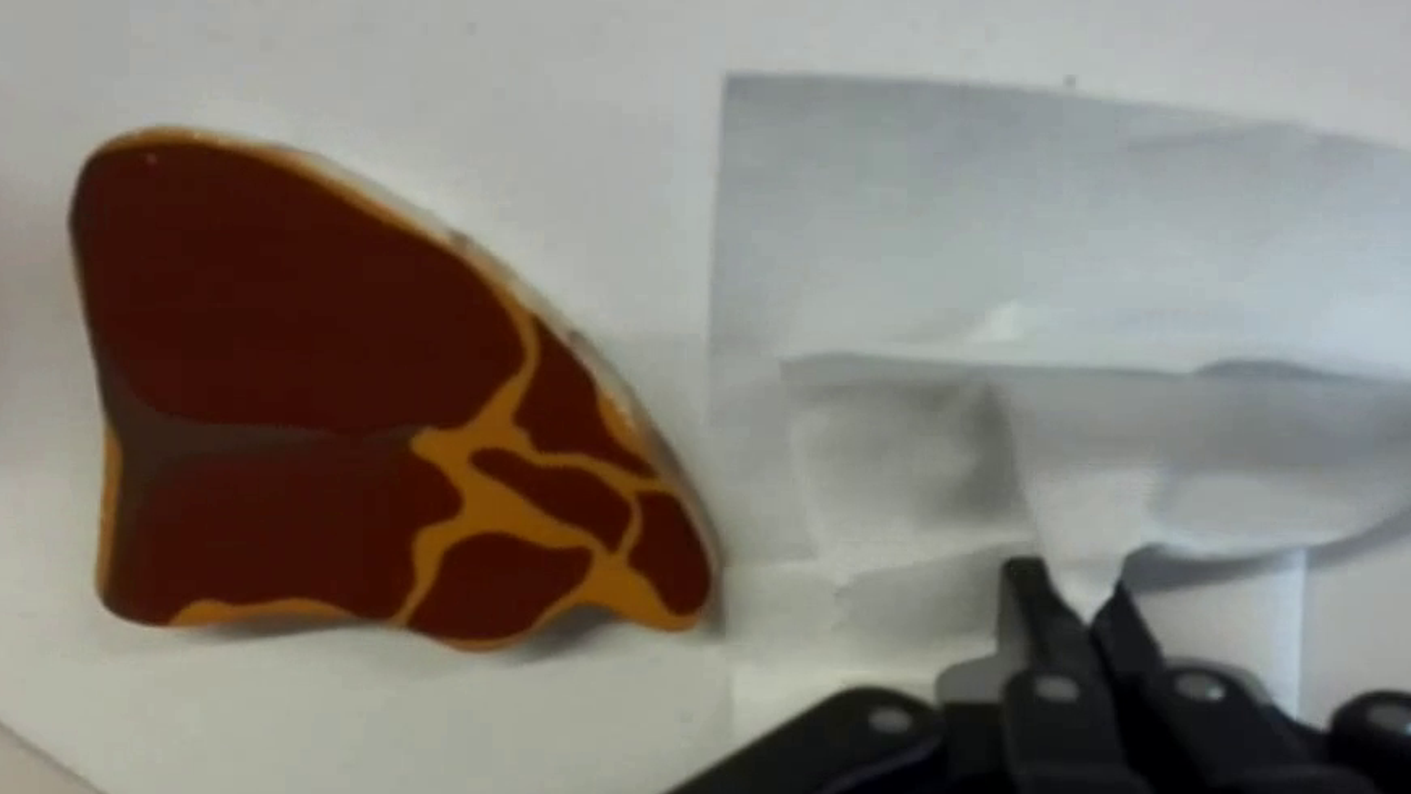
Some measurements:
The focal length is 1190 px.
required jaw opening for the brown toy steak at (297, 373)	6.9 cm
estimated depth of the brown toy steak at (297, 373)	15.2 cm
